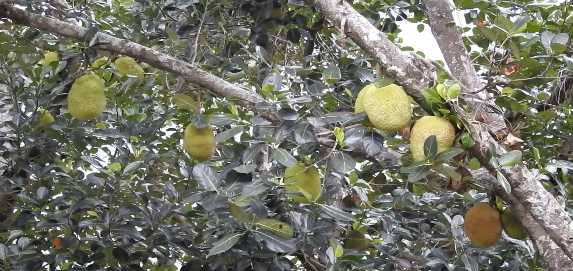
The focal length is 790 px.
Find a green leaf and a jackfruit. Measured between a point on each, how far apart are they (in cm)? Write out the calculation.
Green leaf: at (275, 241), depth ~ 469.5 cm
Jackfruit: at (388, 107), depth ~ 428.5 cm
Difference across the image ~ 99.1 cm
Depth difference = 469.5 - 428.5 = 41.0 cm
Straight-line distance = sqrt(difference across the image**2 + depth difference**2) = sqrt(99.1**2 + 41.0**2) = 107.2 cm
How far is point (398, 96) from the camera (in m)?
4.330
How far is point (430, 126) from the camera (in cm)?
424.3
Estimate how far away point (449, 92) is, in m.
4.166
